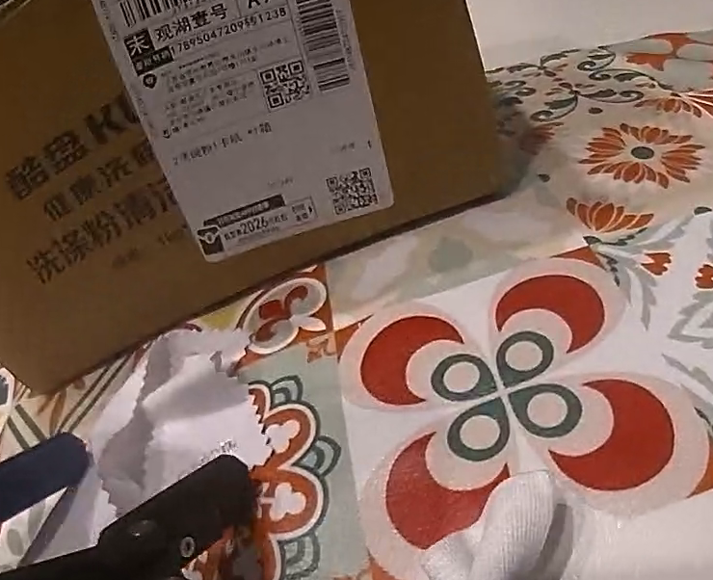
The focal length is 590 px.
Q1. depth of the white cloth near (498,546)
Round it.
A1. The white cloth near (498,546) appears at a camera distance of 11 cm.

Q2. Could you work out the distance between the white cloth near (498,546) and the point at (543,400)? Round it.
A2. A string stretched from the white cloth near (498,546) to the point at (543,400) would measure 5 cm.

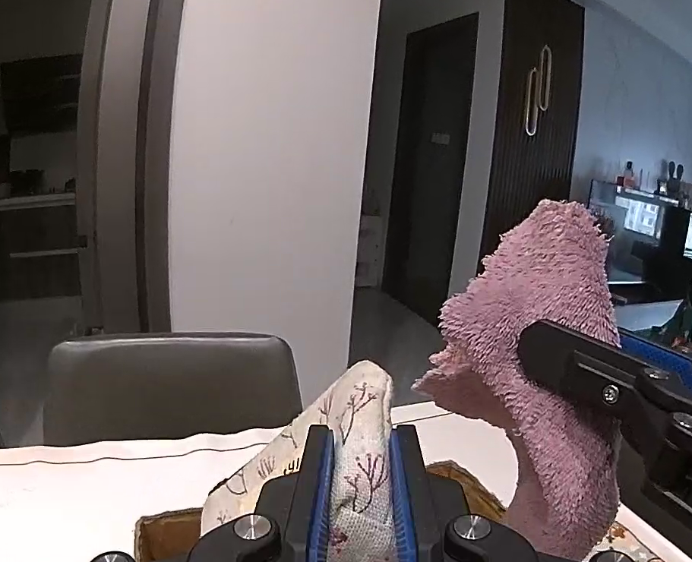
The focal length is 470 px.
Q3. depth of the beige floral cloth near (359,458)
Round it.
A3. The beige floral cloth near (359,458) appears at a camera distance of 11 cm.

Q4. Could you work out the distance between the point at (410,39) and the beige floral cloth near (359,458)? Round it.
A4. A string stretched from the point at (410,39) to the beige floral cloth near (359,458) would measure 367 cm.

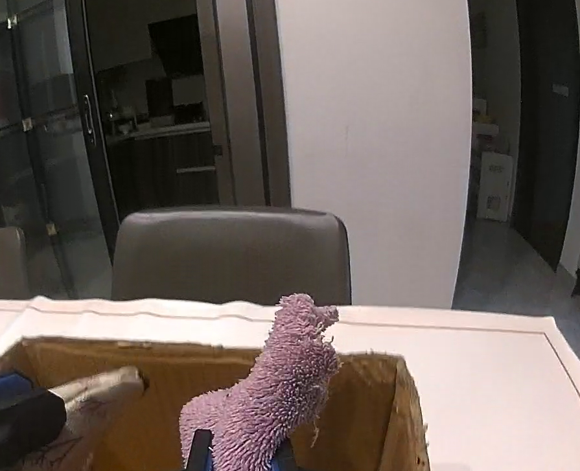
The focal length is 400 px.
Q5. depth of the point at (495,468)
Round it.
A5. The point at (495,468) appears at a camera distance of 26 cm.

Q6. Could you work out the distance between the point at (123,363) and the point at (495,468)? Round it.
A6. A string stretched from the point at (123,363) to the point at (495,468) would measure 30 cm.

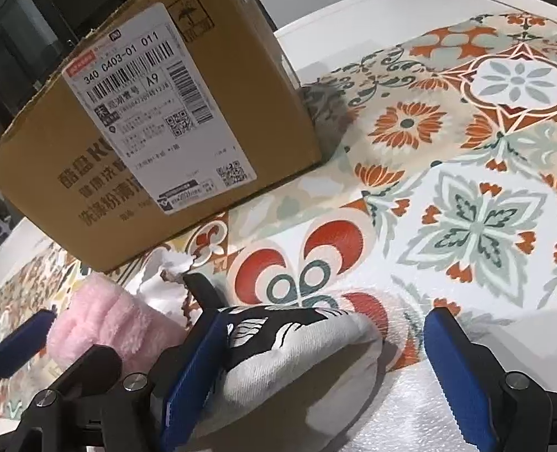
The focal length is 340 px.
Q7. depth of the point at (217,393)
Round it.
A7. The point at (217,393) appears at a camera distance of 10 cm.

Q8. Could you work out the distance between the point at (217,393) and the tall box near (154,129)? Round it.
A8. A string stretched from the point at (217,393) to the tall box near (154,129) would measure 15 cm.

